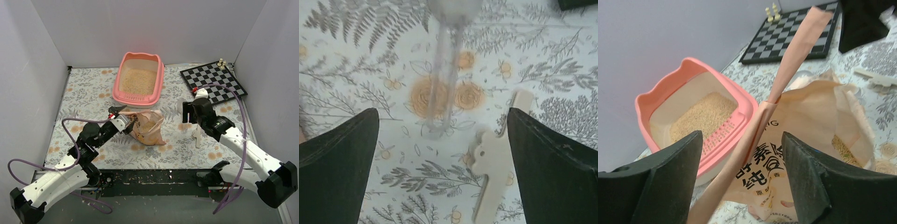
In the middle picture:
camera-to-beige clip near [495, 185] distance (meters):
0.282
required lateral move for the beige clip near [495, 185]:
right
